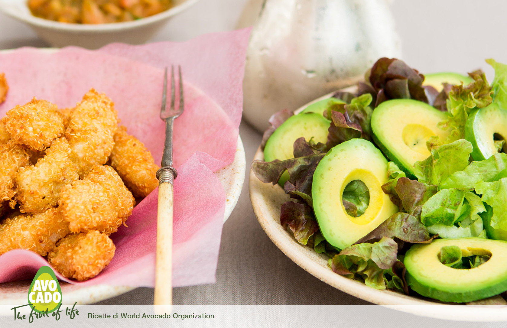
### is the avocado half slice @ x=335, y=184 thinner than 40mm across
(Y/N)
N

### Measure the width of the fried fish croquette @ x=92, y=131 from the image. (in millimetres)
36mm, roughly.

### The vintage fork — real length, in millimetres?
It's about 164mm long.

